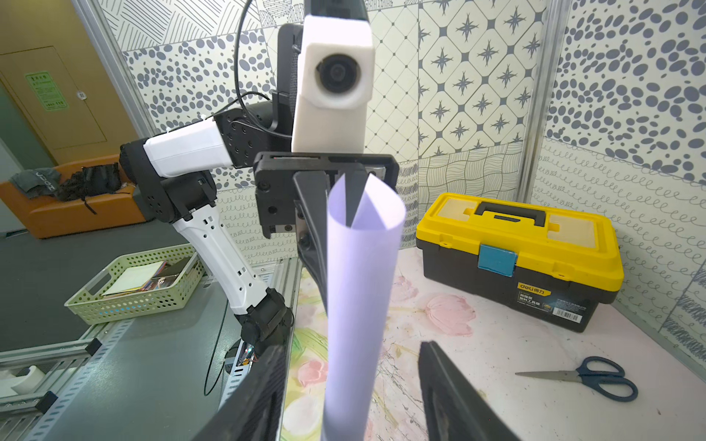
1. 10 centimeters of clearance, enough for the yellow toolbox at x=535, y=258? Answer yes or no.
No
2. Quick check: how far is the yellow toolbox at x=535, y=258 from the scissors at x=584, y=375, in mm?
196
